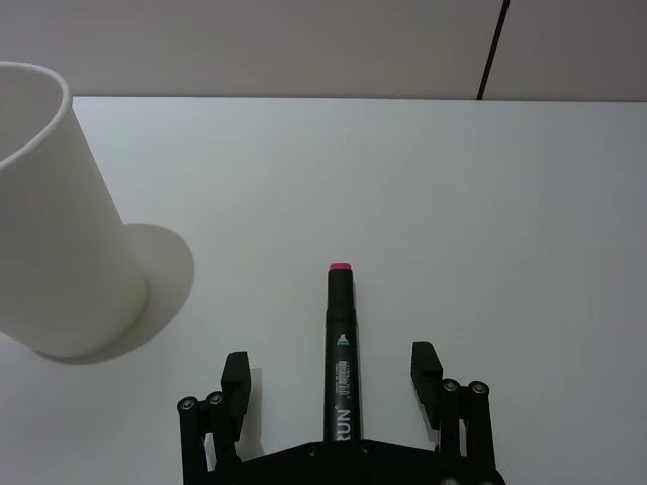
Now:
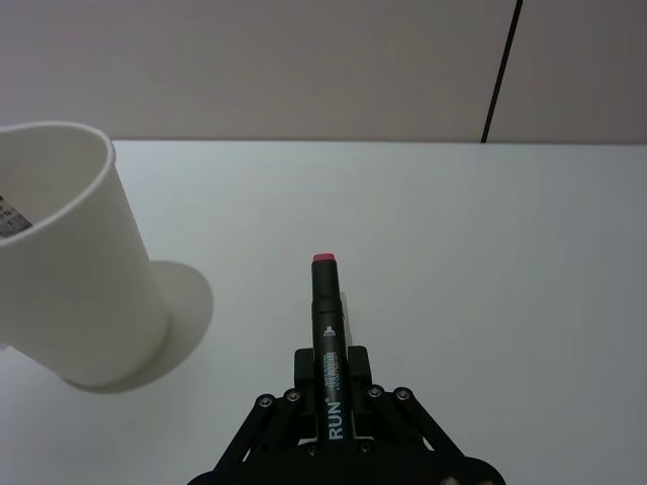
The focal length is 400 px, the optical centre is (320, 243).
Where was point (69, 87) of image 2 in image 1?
[29, 35]
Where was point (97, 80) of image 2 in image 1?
[61, 27]
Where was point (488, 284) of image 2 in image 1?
[485, 247]
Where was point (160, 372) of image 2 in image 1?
[138, 341]
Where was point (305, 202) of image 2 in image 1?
[292, 162]
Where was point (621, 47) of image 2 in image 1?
out of view
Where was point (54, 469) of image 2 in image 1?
[26, 443]
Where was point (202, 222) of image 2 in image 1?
[182, 184]
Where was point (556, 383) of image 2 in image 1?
[554, 347]
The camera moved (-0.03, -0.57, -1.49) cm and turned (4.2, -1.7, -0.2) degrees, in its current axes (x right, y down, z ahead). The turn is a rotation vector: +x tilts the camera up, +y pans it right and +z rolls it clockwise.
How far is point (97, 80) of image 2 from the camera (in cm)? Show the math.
Match in image 1: (61, 27)
Lens distortion: small
Corrected for the turn = (61, 27) rotated by (-4.2, 1.7, 0.2) degrees = (87, 66)
Disparity in y = 66 - 80 = -14 px
Pixels from centre = 66 - 243 = -177 px
Depth = (focal length * move down - pixels from centre * move ahead) / disparity = (400 * (-0.57) - (-177) * (-1.49)) / (-14) = (-228 - 263.73) / (-14) = -491.73 / (-14) = 35.1 cm
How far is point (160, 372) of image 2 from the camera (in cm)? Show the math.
Match in image 1: (138, 341)
Lens distortion: small
Corrected for the turn = (138, 341) rotated by (-4.2, 1.7, 0.2) degrees = (148, 371)
Disparity in x = 148 - 160 = -12 px
Pixels from centre = 148 - 320 = -172 px
Depth = (focal length * move right - pixels from centre * move ahead) / disparity = (400 * (-0.03) - (-172) * (-1.49)) / (-12) = (-12 - 256.28) / (-12) = -268.28 / (-12) = 22.4 cm
